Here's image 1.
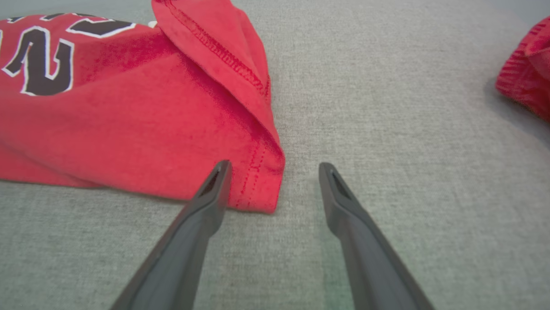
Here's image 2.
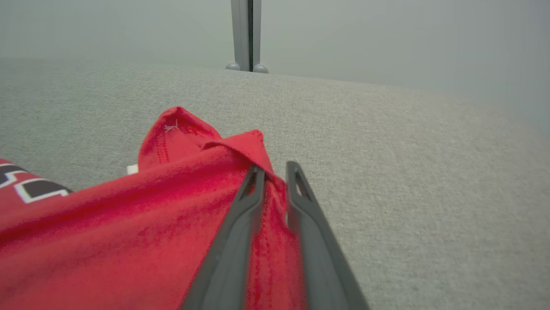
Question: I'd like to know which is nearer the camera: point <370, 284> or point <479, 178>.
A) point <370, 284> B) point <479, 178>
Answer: A

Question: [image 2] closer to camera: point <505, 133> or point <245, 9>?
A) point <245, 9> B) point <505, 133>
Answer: B

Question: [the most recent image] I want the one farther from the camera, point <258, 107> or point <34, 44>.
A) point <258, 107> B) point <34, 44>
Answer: B

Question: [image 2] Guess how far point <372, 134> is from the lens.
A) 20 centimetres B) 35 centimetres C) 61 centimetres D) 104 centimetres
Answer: A

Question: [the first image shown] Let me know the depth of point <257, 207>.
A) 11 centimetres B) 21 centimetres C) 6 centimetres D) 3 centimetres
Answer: A

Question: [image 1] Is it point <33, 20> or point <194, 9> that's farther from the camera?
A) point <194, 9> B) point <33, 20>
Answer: B

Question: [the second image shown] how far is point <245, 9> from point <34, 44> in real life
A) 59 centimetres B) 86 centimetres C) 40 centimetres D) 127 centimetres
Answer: A

